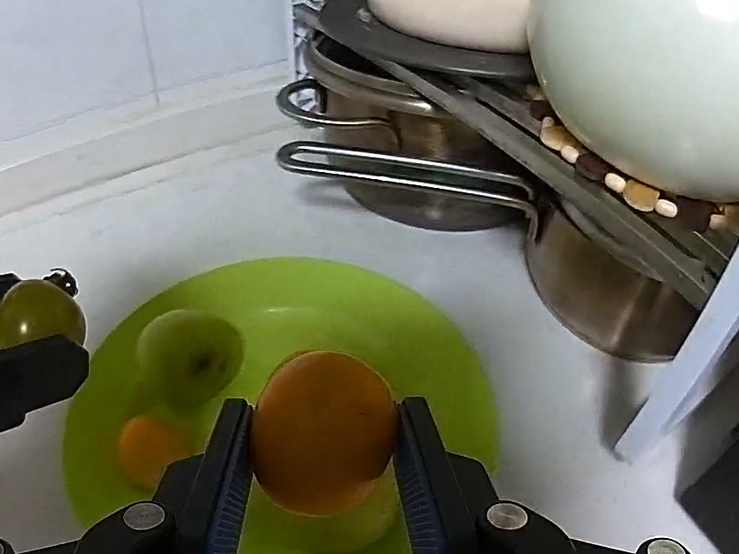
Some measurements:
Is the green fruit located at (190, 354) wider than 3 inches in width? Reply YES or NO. NO
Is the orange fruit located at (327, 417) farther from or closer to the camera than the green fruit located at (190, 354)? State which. closer
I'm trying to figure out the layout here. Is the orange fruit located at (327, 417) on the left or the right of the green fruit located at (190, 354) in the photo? right
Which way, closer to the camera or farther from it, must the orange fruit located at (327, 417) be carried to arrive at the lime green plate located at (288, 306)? farther
